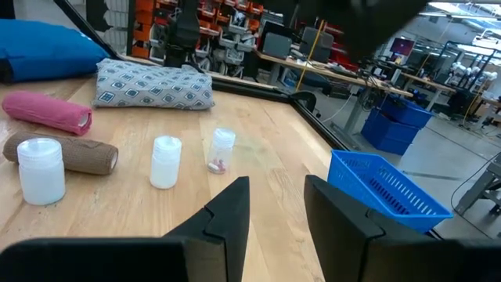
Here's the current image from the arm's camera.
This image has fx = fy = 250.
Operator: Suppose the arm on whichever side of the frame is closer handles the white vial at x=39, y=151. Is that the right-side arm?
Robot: No.
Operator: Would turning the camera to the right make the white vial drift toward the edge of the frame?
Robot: Yes.
